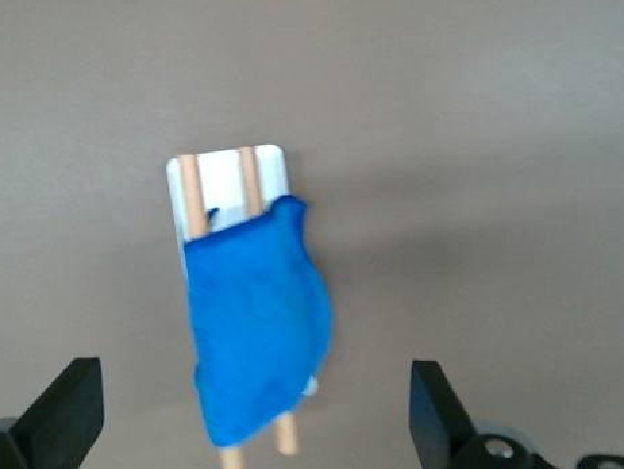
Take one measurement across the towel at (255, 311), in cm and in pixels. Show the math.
True size ≈ 14.7 cm
Endpoints: (237, 224), (277, 415)
Size in pixels = √((277 − 237)² + (415 − 224)²) = 195 px
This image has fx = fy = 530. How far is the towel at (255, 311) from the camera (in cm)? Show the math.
Distance from the camera = focal length × true size / size in pixels = 530 × 14.7 / 195 = 40.0 cm
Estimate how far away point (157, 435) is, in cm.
50.6
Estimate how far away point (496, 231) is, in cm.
51.5
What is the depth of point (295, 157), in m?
0.50
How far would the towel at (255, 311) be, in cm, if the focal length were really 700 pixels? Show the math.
Distance from the camera = focal length × true size / size in pixels = 700 × 14.7 / 195 = 52.8 cm
